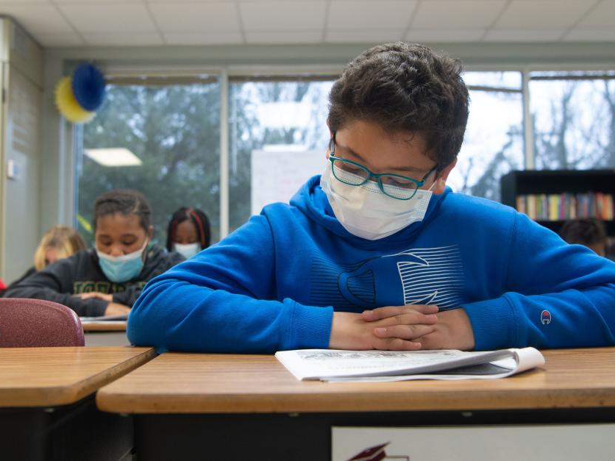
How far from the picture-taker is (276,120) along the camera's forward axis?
17.7ft

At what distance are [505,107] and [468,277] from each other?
15.4ft

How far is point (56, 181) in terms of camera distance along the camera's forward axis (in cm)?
527

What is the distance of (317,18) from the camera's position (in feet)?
15.5

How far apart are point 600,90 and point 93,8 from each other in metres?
4.53

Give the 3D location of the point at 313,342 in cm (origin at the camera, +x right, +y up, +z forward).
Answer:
(1, -18, 92)

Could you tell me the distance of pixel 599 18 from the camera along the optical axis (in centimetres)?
477

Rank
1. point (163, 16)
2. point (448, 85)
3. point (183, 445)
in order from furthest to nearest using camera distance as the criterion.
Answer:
point (163, 16)
point (448, 85)
point (183, 445)

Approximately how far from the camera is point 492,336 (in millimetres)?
954

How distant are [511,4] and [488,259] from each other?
391 centimetres

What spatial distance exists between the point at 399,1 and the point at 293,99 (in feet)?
4.54

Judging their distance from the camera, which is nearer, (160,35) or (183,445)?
(183,445)

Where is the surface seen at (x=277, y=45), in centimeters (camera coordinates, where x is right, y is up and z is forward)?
(-27, 167, 530)

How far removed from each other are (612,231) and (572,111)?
118 cm

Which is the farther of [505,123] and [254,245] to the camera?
[505,123]

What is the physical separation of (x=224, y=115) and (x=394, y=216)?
4.40 metres

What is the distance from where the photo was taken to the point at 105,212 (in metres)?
2.67

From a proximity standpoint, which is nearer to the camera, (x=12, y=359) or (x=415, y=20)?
(x=12, y=359)

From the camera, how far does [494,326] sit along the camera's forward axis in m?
0.96

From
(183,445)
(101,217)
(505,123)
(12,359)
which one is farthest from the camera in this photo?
(505,123)

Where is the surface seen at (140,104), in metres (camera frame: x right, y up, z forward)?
(-1.53, 1.16, 5.41)

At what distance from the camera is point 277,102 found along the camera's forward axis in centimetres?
542

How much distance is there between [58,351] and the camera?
0.93 m
